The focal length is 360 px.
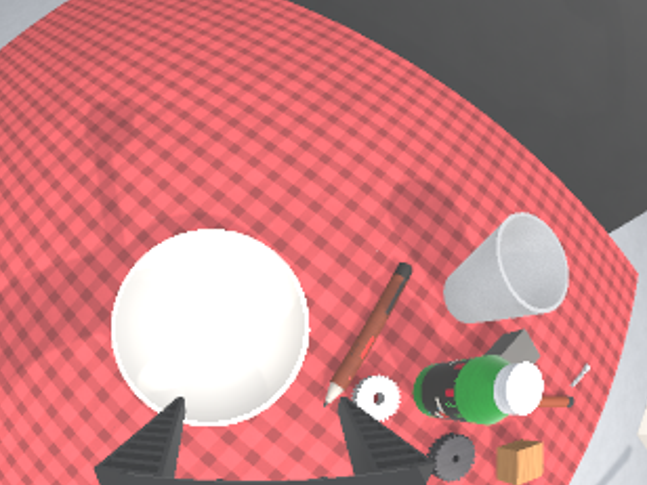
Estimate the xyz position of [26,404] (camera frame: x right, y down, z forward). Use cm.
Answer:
(-24.9, 13.8, 20.5)

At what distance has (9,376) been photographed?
8.25 inches

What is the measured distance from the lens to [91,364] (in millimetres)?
233

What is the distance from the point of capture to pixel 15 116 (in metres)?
0.309

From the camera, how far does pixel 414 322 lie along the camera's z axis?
0.296 meters

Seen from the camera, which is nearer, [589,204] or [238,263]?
[238,263]

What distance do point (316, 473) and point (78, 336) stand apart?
0.225 metres

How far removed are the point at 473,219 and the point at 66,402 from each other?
41.4cm

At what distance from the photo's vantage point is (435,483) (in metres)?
0.246

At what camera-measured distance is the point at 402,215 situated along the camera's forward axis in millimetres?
332

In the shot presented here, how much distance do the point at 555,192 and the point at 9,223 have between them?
2.054 ft

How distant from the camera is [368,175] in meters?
0.343

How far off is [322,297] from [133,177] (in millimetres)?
208

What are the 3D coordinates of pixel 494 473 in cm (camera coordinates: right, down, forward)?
(16.9, 20.2, 25.7)

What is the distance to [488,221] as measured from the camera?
13.77 inches
